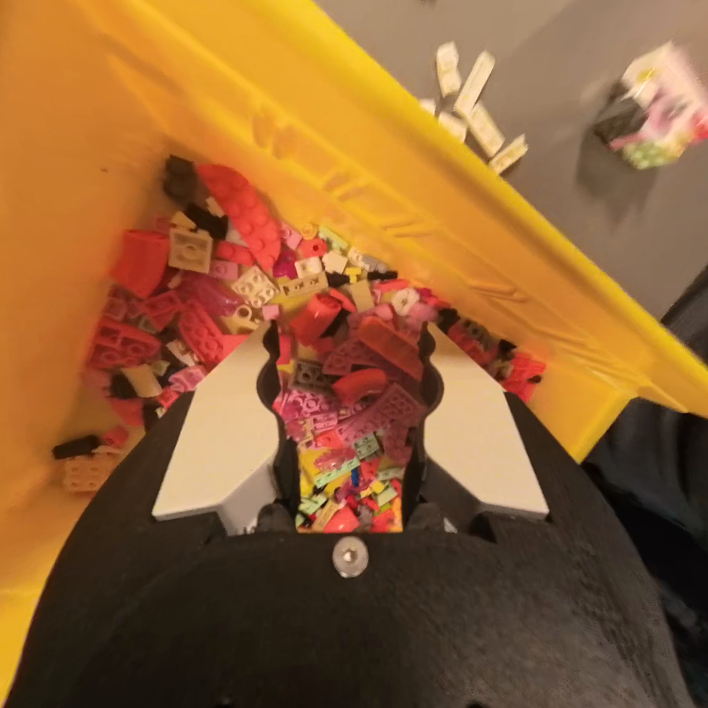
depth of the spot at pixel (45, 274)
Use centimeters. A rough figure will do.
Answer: 9 centimeters.
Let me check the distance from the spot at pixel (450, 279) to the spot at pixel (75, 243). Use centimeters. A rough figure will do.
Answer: About 14 centimeters.
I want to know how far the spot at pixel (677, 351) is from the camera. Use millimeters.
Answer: Estimated at 97 millimeters.
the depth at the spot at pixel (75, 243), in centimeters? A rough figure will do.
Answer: Around 10 centimeters.
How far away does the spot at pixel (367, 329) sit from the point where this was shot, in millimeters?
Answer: Close to 160 millimeters.
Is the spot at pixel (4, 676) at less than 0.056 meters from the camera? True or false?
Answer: false
